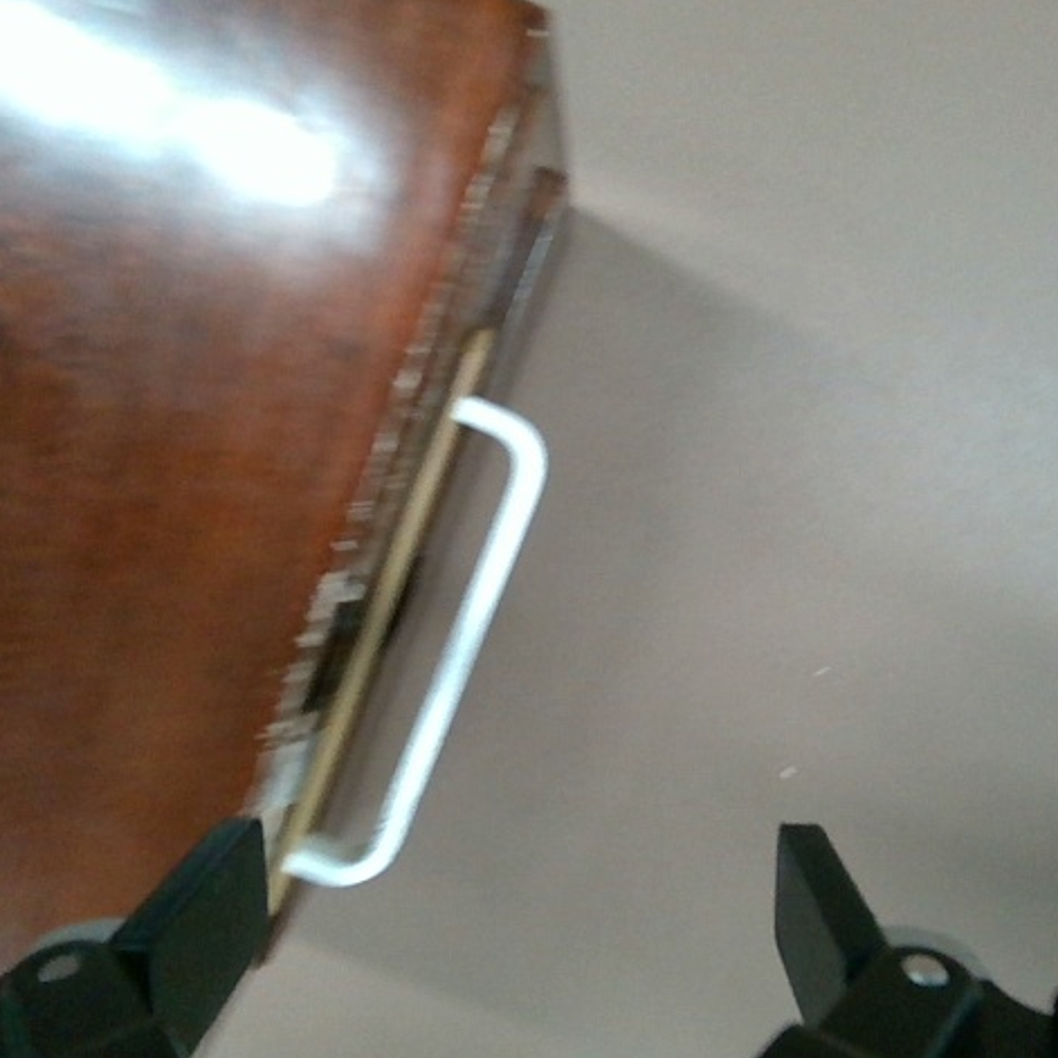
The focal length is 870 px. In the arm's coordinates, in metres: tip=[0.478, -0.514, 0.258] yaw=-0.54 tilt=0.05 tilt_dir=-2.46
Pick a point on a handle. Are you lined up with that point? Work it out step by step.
Handle: pixel (326, 861)
Going straight down, the gripper lands at: (564, 592)
Gap right in the image ≈ -0.077 m
Gap up in the image ≈ -0.061 m
Image right, in the arm's axes = (cos(yaw), sin(yaw)) = (cos(-0.54), sin(-0.54)) = (0.858, -0.514)
Image up, in the arm's axes = (-sin(yaw), cos(yaw)) = (0.514, 0.858)
Move = gap right × image right + gap up × image up = -0.077 × (0.858, -0.514) + (-0.061) × (0.514, 0.858) = (-0.097, -0.013) m
Target = tip + move = (0.478, -0.514) + (-0.097, -0.013) = (0.381, -0.527) m
Distance to move = √((-0.097)² + (-0.013)²) = 0.098 m
Lined up (within 0.02 m)? 0.098 ≥ 0.02, so no
